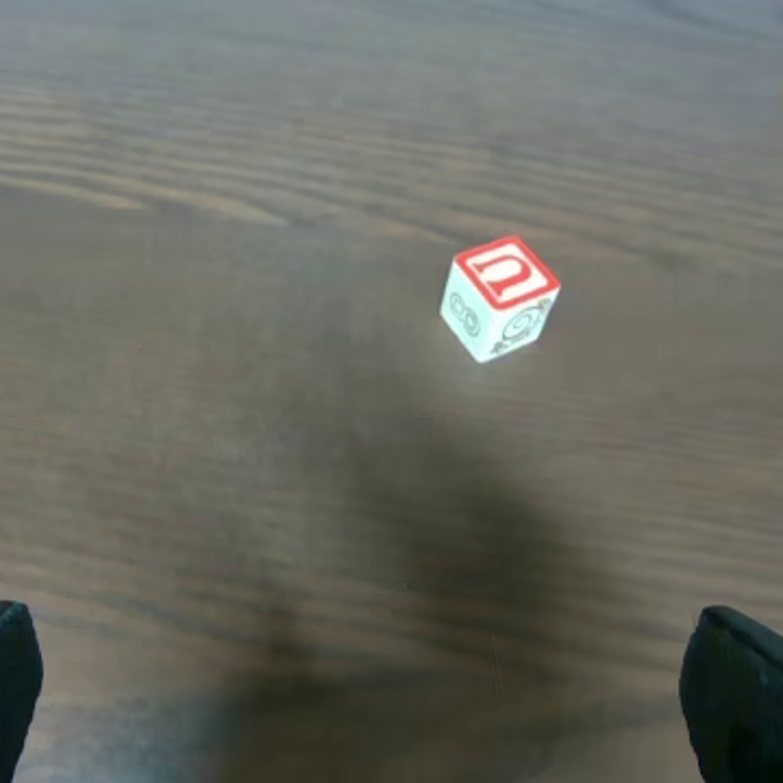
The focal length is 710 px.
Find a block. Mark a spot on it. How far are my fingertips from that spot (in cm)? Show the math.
Where the fingertips would meet: at (347, 642), depth ≈ 9.5 cm
Block: at (503, 283), depth ≈ 25.6 cm
Ahead = object depth − fingertip depth = 25.6 − 9.5 = 16.1 cm
Right of the fingertips ≈ 5.5 cm
Down from the fingertips ≈ -7.3 cm
Distance = √(ahead² + right² + down²) = √(16.1² + 5.5² + (-7.3)²) = 18.5 cm
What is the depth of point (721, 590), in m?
0.227
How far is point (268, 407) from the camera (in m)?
0.254
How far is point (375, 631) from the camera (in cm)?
21.2
